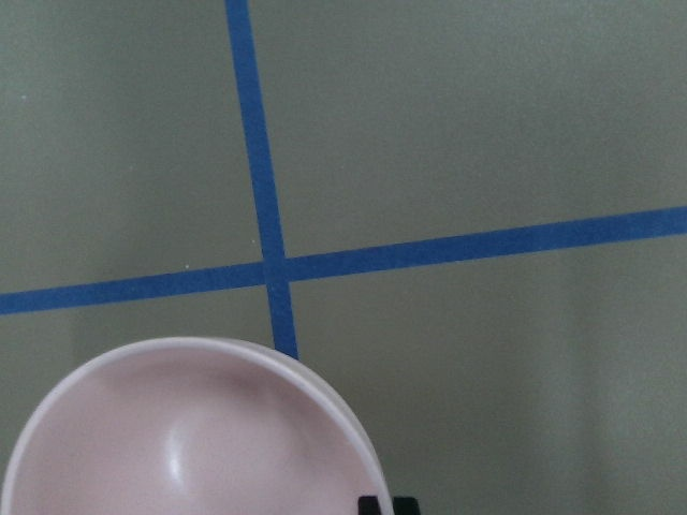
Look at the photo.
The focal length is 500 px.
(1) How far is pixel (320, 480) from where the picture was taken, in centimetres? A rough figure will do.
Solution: 19 centimetres
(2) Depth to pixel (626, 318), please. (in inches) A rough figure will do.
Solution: 7 inches
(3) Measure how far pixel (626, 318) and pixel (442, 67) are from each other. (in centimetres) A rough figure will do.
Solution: 12 centimetres
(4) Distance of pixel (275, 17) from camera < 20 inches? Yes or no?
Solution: Yes
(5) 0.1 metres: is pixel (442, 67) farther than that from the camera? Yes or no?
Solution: Yes
